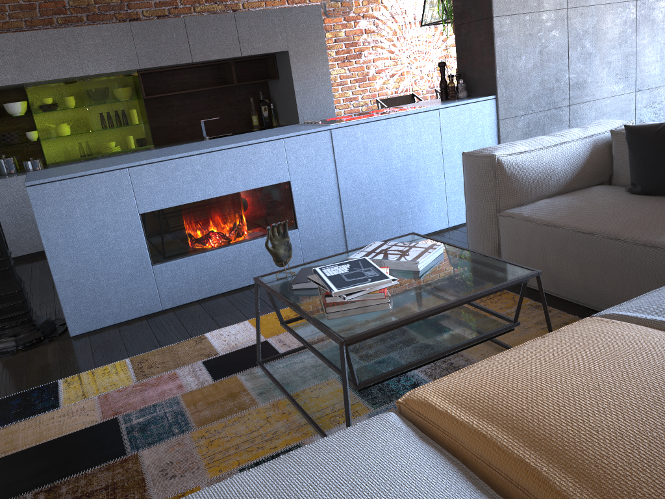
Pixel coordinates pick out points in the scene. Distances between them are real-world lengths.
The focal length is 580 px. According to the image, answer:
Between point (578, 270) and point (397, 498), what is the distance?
1764 millimetres

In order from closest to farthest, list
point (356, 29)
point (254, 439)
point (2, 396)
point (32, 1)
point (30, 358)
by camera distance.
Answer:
point (254, 439), point (2, 396), point (30, 358), point (32, 1), point (356, 29)

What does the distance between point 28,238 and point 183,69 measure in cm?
224

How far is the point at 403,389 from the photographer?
2.09 m

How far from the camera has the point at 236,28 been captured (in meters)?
5.33

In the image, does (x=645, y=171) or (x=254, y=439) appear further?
(x=645, y=171)

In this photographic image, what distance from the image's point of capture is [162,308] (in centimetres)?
322

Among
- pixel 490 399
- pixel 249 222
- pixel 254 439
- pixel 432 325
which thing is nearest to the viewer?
pixel 490 399

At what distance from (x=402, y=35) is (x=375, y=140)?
3849 mm

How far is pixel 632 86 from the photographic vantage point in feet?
14.8

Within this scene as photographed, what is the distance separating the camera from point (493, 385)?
133 cm

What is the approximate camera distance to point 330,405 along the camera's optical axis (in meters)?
2.05

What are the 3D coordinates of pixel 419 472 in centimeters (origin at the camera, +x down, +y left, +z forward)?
(43, -17, 112)

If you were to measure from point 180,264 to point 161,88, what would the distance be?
323cm

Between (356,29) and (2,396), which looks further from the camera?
(356,29)

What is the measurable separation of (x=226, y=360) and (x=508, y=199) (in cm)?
157

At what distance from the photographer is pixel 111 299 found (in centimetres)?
309

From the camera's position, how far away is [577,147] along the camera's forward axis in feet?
9.86

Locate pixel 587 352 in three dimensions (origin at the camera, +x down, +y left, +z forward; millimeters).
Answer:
(239, -615, 1388)

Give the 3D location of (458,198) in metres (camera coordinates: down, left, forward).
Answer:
(-0.38, -0.87, 3.98)

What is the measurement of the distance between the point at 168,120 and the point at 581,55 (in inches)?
153

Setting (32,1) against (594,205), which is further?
(32,1)

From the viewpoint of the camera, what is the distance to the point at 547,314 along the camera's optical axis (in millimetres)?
1952
